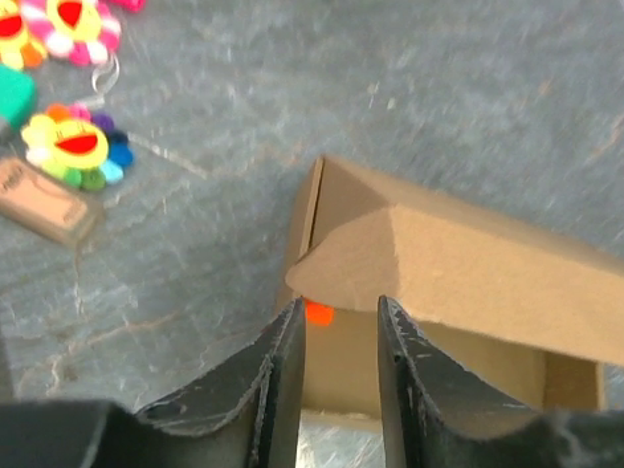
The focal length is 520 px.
estimated depth of the spot at pixel (x=497, y=309): 21 cm
line length the spot at pixel (x=113, y=280) to the spot at pixel (x=606, y=27): 74 cm
measured depth of the spot at pixel (x=288, y=332): 12 cm
closer one (the spot at pixel (x=113, y=280), the spot at pixel (x=178, y=61)): the spot at pixel (x=113, y=280)
nearer the camera, the spot at pixel (x=606, y=27) or the spot at pixel (x=139, y=106): the spot at pixel (x=139, y=106)
the spot at pixel (x=331, y=390) z distance from camera: 38 cm
point-to-point distance the spot at pixel (x=288, y=332)–the spot at pixel (x=497, y=309): 13 cm
